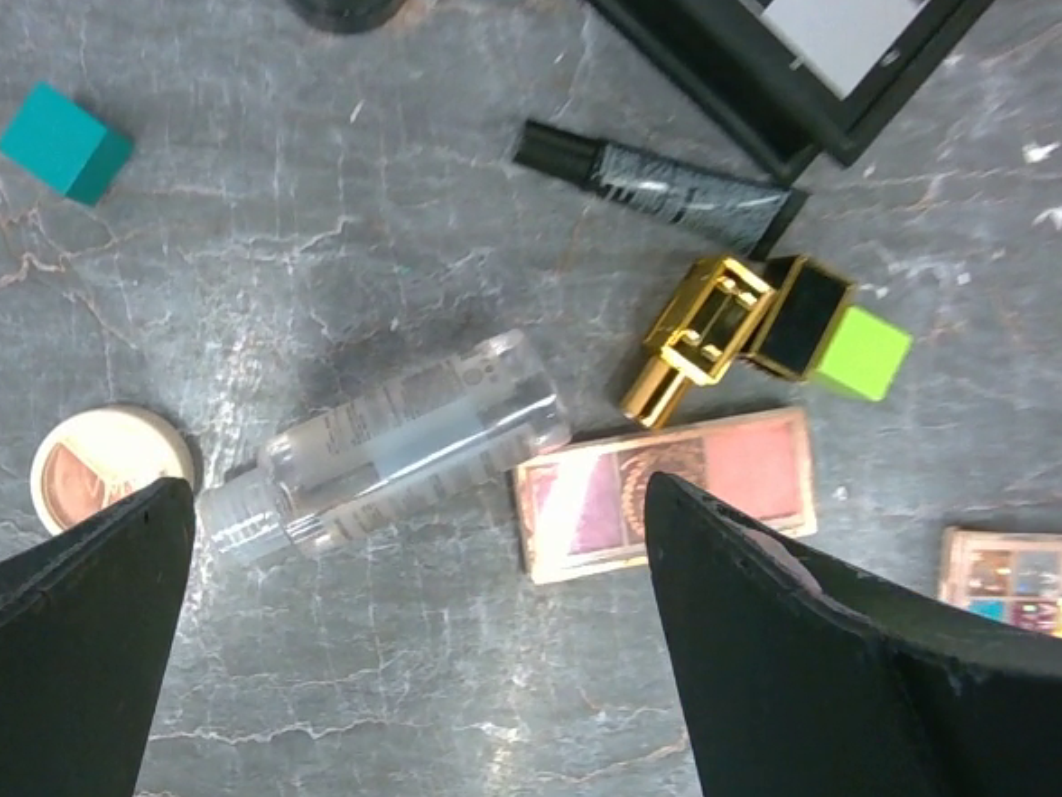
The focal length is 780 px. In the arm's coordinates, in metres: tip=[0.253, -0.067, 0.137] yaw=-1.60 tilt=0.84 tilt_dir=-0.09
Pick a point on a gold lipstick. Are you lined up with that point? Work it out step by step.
Gold lipstick: at (719, 304)
Going straight down, the gripper lands at: (398, 447)
Offset right in the image ~ 0.106 m
Offset up in the image ~ 0.044 m
Image right, in the arm's axes = (cos(yaw), sin(yaw)) = (cos(-1.60), sin(-1.60)) = (-0.029, -1.000)
Image up, in the arm's axes = (-sin(yaw), cos(yaw)) = (1.000, -0.029)
Move = offset right * image right + offset up * image up = 0.106 * (-0.029, -1.000) + 0.044 * (1.000, -0.029) = (0.041, -0.107) m
Goal = tip + move = (0.253, -0.067) + (0.041, -0.107) = (0.294, -0.174) m
Distance to move = sqrt(0.041**2 + (-0.107)**2) = 0.115 m
Lined up (within 0.02 m)? 0.115 >= 0.02, so no
